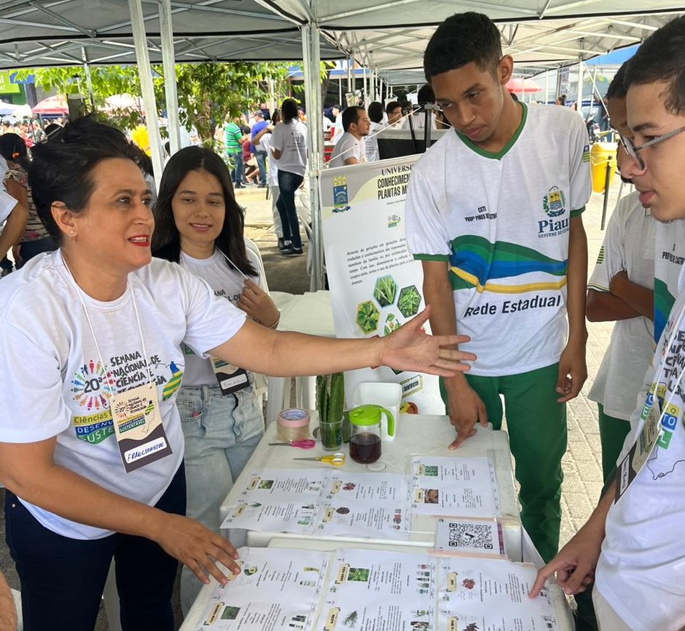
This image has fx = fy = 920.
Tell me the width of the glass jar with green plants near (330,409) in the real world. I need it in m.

0.07 m

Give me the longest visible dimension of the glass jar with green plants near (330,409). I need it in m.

0.19 m

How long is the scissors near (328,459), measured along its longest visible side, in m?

0.13 m

